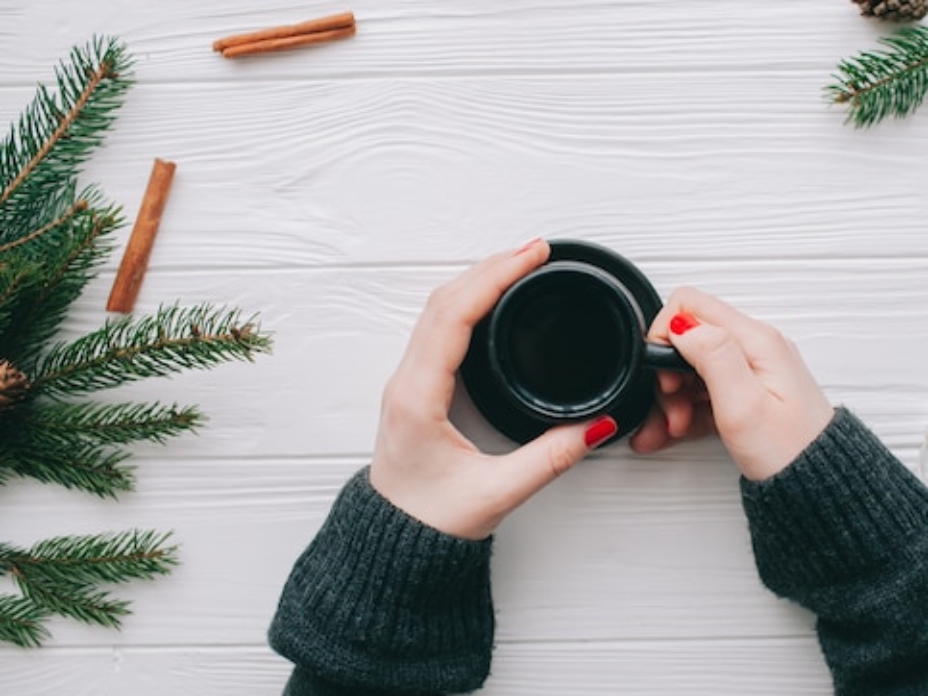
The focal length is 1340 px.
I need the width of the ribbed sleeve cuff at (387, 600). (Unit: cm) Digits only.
11.0
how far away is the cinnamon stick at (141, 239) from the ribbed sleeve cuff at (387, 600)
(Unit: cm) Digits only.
24.4
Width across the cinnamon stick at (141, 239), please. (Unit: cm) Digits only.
1.3
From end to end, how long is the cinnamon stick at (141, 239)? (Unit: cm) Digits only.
8.8
